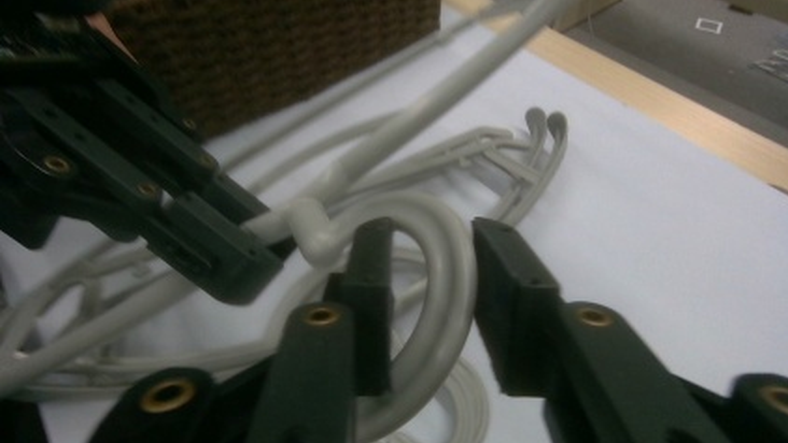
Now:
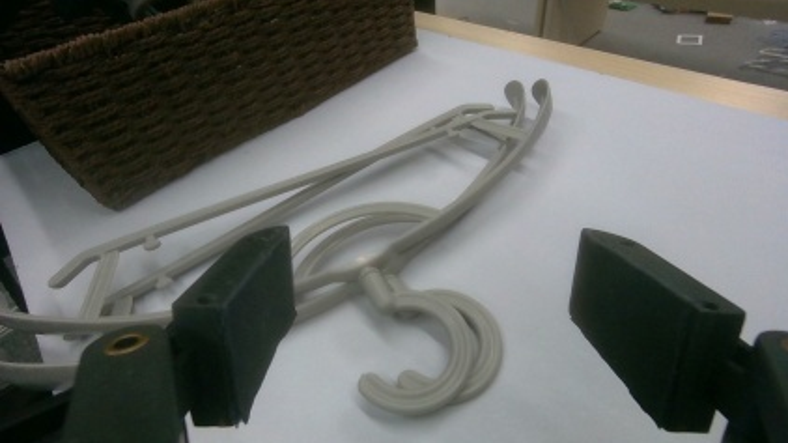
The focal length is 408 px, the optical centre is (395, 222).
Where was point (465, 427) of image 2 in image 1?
out of view
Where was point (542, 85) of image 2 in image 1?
[560, 118]
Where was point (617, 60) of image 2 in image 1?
[640, 84]
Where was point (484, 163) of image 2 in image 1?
[494, 199]
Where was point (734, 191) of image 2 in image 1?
[724, 273]
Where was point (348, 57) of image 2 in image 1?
[365, 39]
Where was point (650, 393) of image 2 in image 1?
on the gripper
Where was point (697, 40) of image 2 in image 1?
[716, 27]
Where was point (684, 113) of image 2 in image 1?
[695, 170]
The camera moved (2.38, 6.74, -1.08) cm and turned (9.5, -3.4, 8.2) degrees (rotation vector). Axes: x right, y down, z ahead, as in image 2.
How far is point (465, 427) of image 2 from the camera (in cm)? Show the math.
Same point in image 1: out of view, so can't triangulate
Estimated depth ≈ 18.7 cm
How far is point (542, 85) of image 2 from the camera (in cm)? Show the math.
Same point in image 1: (560, 118)
Lens distortion: small
With the camera's turn undone = (560, 118) rotated by (-9.5, 3.4, -8.2) degrees = (571, 162)
Disparity in y = 162 - 85 = 77 px
Pixels from centre = 162 - 222 = -60 px
Depth = (focal length * move down - pixels from centre * move ahead) / disparity = (408 * 6.74 - (-60) * (-1.08)) / 77 = (2749.92 - 64.8) / 77 = 2685.12 / 77 = 34.9 cm
